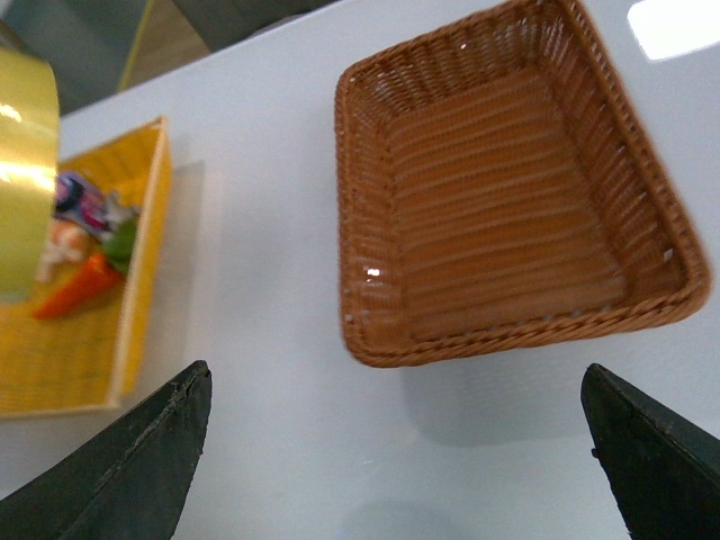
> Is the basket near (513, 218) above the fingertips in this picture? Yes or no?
yes
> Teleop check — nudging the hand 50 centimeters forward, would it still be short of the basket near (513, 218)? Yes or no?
no
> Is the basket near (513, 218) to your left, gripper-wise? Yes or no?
no
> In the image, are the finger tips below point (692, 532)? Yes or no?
no
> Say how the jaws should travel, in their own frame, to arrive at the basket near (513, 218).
right 12.9 centimeters / down 8.8 centimeters / forward 29.9 centimeters
